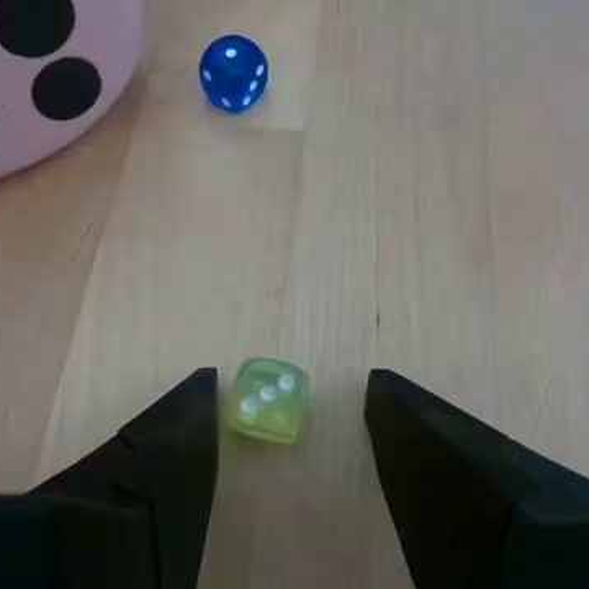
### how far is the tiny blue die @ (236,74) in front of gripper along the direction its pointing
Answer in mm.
54 millimetres.

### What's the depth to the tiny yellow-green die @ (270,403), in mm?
The camera is 102 millimetres from the tiny yellow-green die @ (270,403).

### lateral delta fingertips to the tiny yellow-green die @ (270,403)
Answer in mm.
About 5 millimetres left.

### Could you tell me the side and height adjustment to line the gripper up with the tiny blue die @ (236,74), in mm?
Translate 12 millimetres left and 64 millimetres up.

